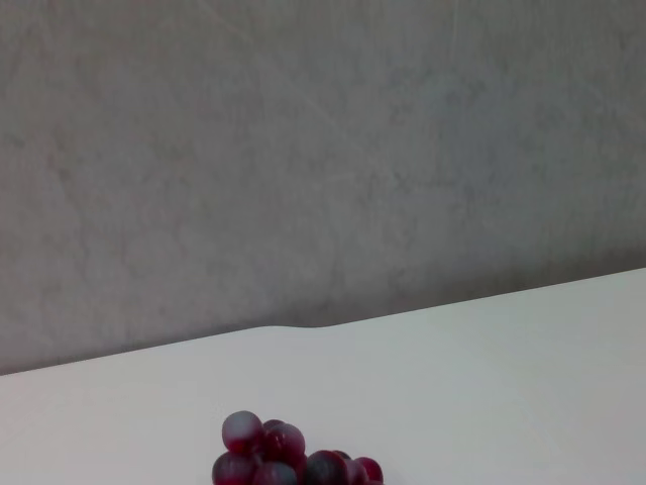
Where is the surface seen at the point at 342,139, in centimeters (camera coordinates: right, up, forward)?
(2.1, 8.3, 48.1)

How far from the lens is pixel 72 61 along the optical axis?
0.437 metres

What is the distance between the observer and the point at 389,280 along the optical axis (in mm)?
524

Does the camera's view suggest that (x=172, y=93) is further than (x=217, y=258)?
No

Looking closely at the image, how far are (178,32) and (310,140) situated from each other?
123mm

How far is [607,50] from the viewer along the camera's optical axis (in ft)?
1.616

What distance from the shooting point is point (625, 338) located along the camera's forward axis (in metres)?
0.413

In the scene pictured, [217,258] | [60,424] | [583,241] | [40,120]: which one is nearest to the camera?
[60,424]

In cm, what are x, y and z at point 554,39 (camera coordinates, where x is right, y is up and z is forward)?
(18.5, 16.0, 48.3)

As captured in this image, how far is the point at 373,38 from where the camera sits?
0.462 metres

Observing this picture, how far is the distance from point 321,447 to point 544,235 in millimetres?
296

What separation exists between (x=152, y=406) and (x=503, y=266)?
311 mm

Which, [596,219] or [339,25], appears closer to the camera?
[339,25]

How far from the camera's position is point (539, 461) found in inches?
12.25

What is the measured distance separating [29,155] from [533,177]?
1.293ft

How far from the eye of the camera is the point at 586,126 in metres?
0.509

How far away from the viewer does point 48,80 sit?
1.439 ft

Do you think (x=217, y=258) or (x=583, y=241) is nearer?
(x=217, y=258)

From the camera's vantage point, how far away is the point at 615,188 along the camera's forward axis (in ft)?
1.741

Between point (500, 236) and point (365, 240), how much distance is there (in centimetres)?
11.7

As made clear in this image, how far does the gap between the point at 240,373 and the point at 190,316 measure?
0.090m

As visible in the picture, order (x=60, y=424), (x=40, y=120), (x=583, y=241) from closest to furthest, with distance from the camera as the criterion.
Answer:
(x=60, y=424)
(x=40, y=120)
(x=583, y=241)

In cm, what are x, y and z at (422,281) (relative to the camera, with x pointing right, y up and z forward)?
(9.1, -3.1, 52.8)
